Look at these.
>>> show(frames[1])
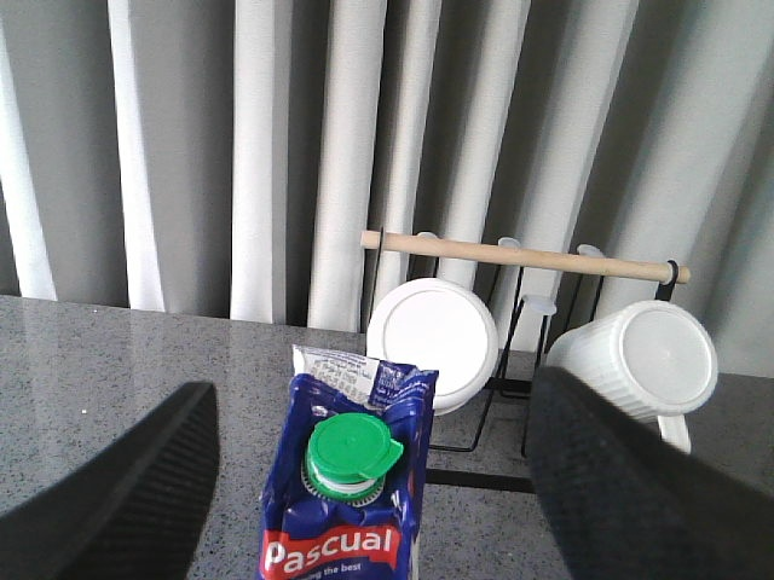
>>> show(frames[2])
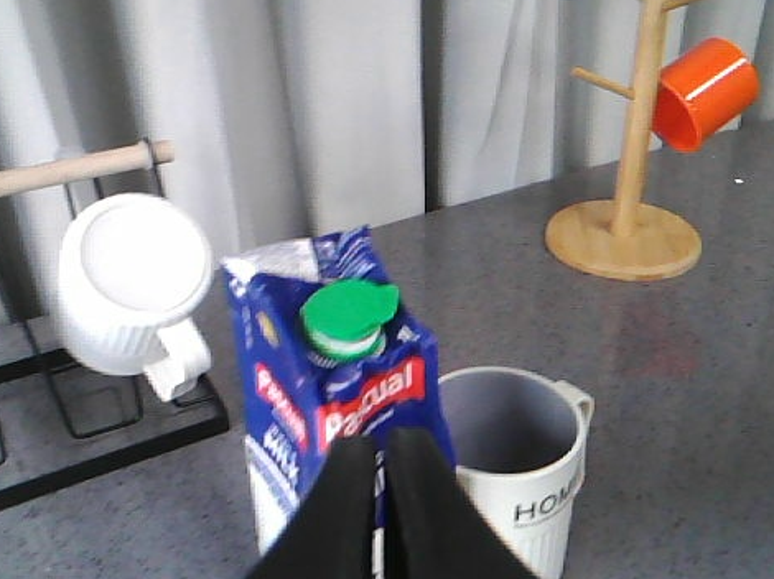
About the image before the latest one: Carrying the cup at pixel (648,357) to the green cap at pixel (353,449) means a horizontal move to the left in the frame.
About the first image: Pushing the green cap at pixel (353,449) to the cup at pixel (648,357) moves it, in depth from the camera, farther
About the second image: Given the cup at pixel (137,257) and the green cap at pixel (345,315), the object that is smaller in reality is the green cap.
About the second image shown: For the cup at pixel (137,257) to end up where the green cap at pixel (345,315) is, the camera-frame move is 11.3 centimeters to the right, 2.4 centimeters down and 12.1 centimeters back.
